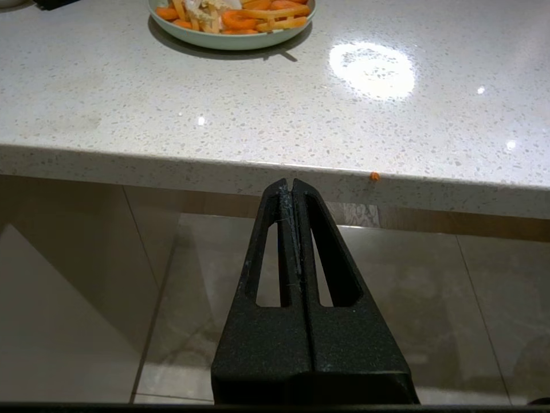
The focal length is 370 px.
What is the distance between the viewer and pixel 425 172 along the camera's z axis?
0.291m

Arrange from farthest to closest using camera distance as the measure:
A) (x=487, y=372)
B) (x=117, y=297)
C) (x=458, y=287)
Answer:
(x=458, y=287) → (x=487, y=372) → (x=117, y=297)

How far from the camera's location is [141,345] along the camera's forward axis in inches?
35.78

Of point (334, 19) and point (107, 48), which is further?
point (334, 19)

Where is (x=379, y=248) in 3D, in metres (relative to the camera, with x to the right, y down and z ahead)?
(0.369, 0.149, 1.340)

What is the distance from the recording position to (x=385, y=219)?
1434mm

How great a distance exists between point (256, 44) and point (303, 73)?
5.7 centimetres

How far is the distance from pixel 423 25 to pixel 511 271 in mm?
1131

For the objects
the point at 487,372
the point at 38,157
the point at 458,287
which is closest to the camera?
the point at 38,157

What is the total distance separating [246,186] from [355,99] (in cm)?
13.7

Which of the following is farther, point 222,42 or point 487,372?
point 487,372

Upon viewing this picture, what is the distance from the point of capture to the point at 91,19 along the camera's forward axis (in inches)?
17.27

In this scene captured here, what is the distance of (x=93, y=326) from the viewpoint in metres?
0.631

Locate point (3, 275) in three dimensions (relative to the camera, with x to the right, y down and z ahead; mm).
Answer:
(-298, 75, 395)

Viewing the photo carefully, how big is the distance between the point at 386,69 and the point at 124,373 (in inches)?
31.37

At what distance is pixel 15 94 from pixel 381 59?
36.4 centimetres

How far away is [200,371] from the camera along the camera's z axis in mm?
1009

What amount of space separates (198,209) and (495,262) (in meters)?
1.075

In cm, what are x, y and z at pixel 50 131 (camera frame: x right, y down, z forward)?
(-18.5, -6.1, 30.0)

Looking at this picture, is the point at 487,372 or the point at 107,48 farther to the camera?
the point at 487,372

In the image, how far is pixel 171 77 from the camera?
36.1cm

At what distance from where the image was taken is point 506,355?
3.623ft

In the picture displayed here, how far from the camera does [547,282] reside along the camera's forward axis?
1.285 meters
